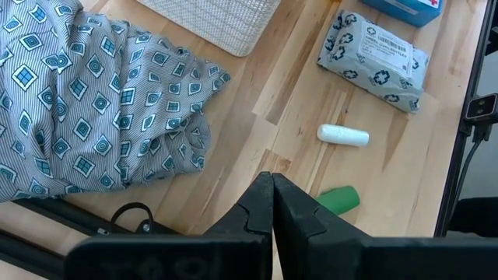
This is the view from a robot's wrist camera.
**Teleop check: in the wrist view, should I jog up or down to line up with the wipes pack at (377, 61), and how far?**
41 mm up

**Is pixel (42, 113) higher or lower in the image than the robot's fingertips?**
Higher

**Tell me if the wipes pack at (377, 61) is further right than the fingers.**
Yes

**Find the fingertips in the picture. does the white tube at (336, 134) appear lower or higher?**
Higher

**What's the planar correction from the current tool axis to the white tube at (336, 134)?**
120 mm right, 65 mm down

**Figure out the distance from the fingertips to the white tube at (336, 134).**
About 301 mm

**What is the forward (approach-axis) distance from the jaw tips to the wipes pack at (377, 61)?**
About 322 mm

